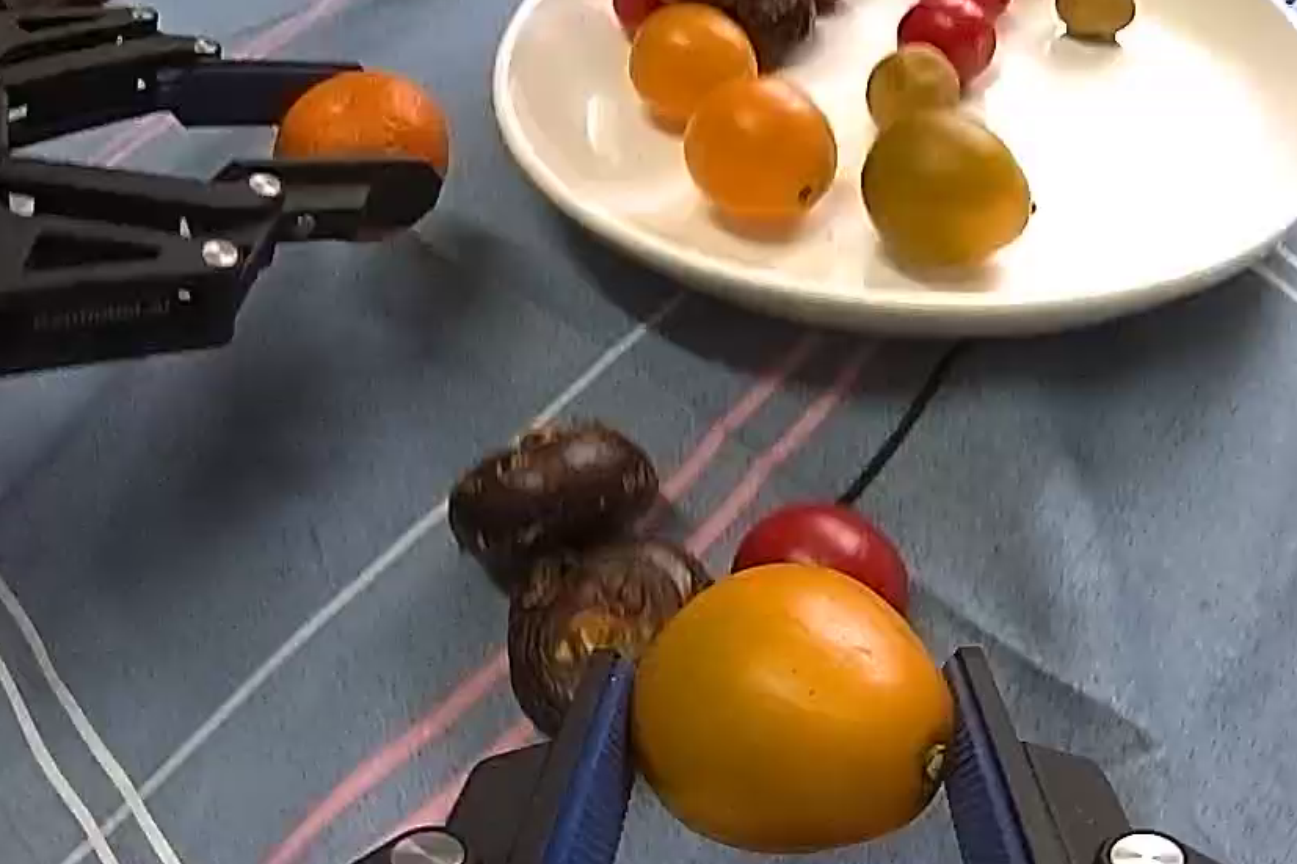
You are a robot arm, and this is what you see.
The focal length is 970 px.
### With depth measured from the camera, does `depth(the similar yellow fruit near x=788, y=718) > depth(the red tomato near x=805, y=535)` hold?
no

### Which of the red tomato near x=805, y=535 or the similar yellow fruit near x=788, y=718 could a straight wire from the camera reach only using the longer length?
the red tomato

